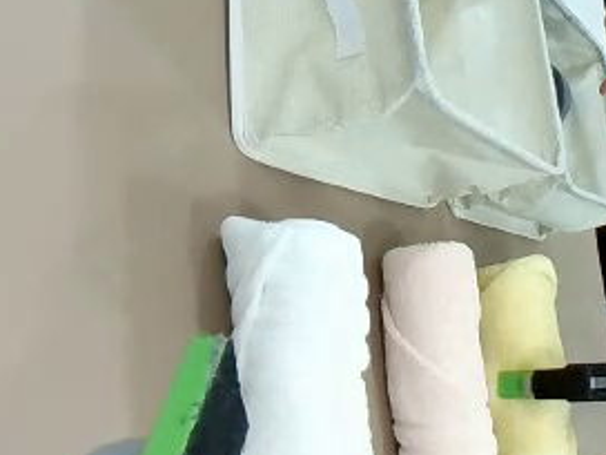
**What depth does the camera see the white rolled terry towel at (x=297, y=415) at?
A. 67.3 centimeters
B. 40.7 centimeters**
B

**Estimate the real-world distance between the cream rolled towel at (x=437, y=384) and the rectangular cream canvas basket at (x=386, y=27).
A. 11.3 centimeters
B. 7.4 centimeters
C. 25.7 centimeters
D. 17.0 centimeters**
C

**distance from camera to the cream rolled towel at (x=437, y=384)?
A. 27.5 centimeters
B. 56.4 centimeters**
B

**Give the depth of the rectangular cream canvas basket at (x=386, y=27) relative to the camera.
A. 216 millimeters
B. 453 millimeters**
B

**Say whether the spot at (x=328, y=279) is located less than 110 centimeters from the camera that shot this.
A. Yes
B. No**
A

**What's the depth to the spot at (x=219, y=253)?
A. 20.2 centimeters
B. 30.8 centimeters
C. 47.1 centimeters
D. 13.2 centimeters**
C

